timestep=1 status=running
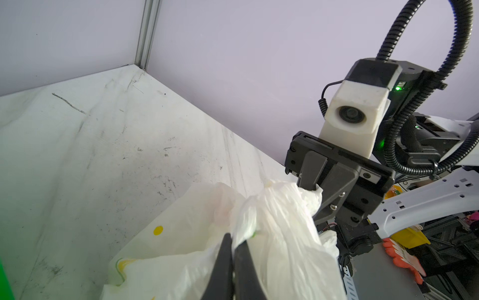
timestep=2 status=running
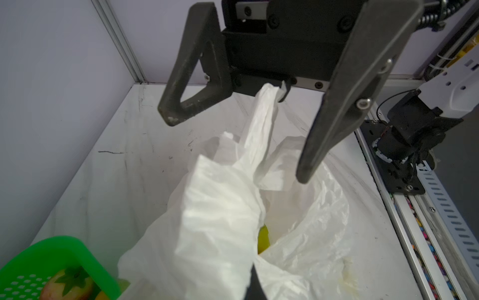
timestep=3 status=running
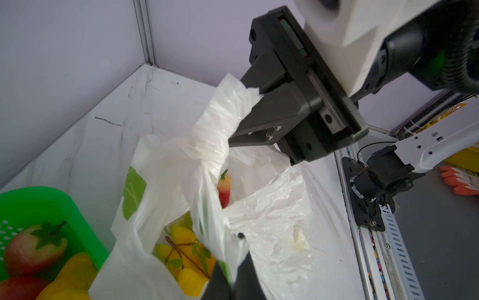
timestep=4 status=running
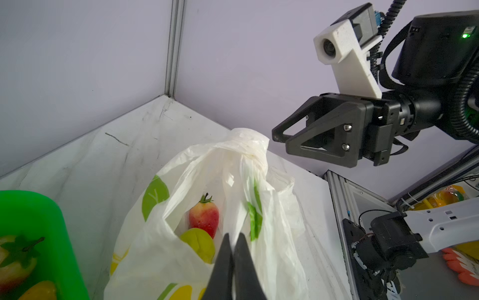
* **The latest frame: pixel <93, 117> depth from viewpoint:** 43.4 centimeters
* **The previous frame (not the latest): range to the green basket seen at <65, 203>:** 23.0 centimeters
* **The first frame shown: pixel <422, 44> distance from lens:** 45.8 centimeters
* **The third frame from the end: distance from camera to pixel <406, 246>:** 31.1 centimeters
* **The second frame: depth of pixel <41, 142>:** 35.8 centimeters
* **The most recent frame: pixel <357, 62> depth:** 17.2 centimeters
